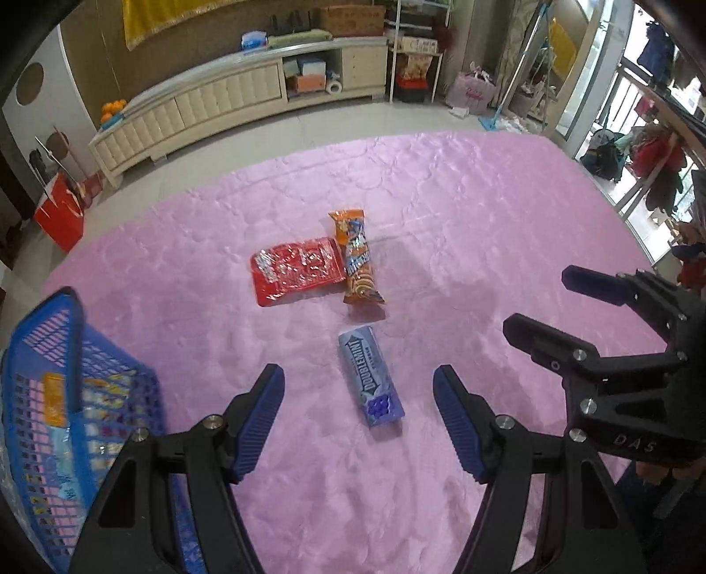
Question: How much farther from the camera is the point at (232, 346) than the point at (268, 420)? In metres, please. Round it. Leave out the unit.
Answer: 0.13

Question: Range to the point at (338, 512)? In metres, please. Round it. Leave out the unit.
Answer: 0.16

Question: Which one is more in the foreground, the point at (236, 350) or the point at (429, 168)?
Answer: point at (236, 350)

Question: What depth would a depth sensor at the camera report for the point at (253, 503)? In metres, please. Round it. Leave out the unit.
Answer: 0.16

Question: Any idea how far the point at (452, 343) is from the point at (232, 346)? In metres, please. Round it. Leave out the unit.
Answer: 0.19

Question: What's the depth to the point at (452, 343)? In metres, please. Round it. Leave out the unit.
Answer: 0.22

